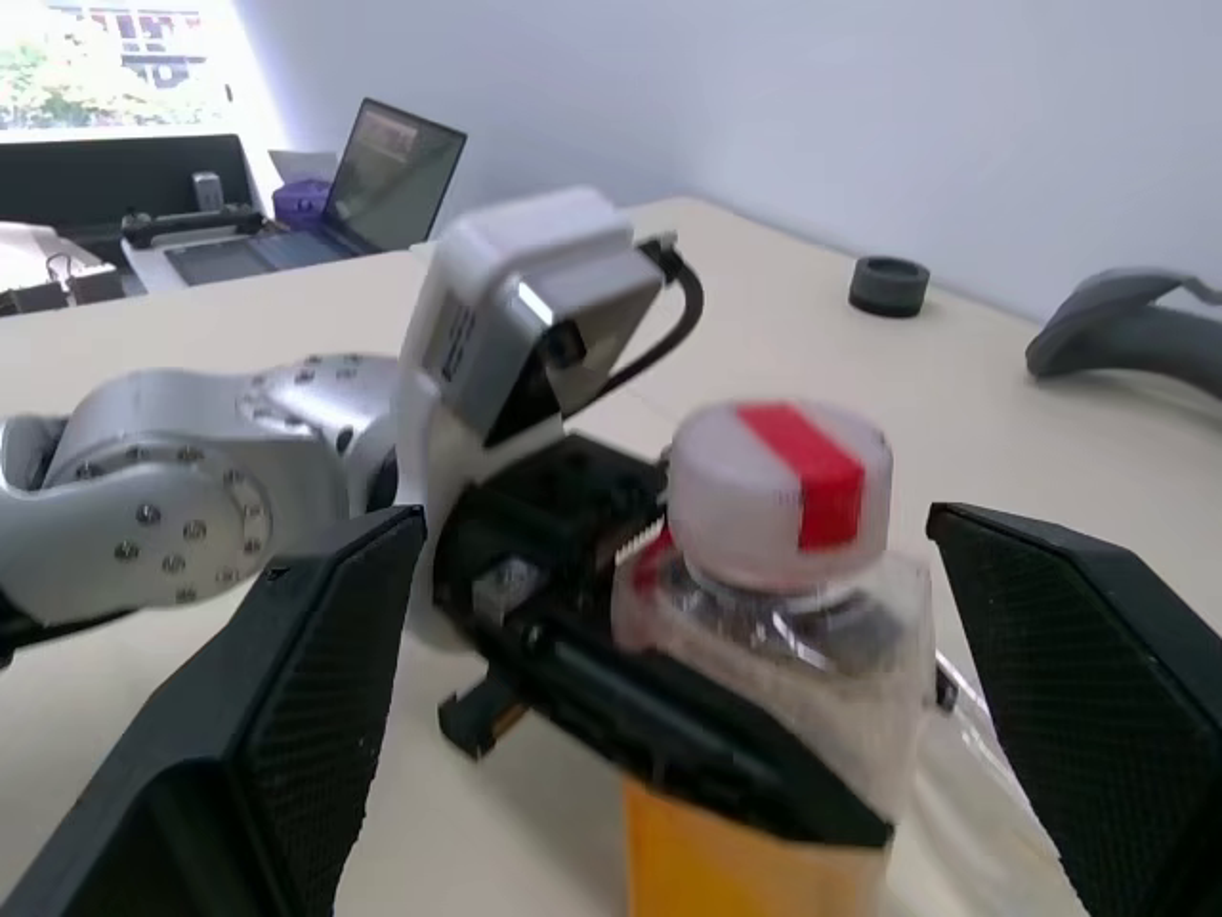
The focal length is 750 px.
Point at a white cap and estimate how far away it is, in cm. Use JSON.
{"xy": [778, 495], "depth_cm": 12.1}
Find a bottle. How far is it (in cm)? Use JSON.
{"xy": [770, 587], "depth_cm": 13.1}
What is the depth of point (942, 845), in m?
0.260
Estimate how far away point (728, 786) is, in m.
0.126
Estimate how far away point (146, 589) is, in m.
0.201
